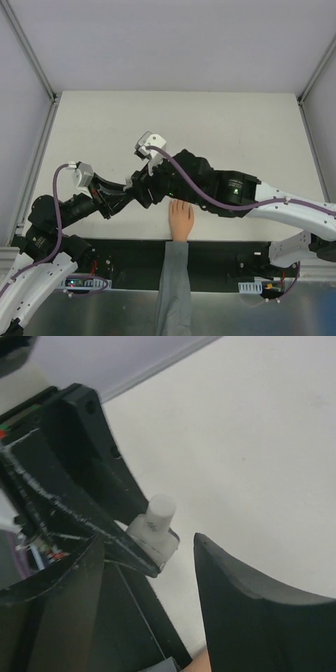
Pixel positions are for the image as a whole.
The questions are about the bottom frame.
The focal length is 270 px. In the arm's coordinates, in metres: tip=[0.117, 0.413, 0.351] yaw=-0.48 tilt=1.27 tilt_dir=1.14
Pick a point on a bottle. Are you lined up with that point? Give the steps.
Bottle: at (154, 531)
Spot straight below the gripper: (158, 554)
Gap right in the image ≈ 0.000 m
Gap up in the image ≈ 0.011 m
Image right, in the arm's axes = (cos(yaw), sin(yaw)) = (cos(-0.48), sin(-0.48)) = (0.887, -0.462)
Image up, in the arm's axes = (-sin(yaw), cos(yaw)) = (0.462, 0.887)
Move = gap right × image right + gap up × image up = 0.000 × (0.887, -0.462) + 0.011 × (0.462, 0.887) = (0.005, 0.010) m
Target = tip + move = (0.117, 0.413) + (0.005, 0.010) = (0.122, 0.423) m
Length of the move = √(0.005² + 0.010²) = 0.011 m
Lined up (within 0.02 m)? 0.011 < 0.02, so yes
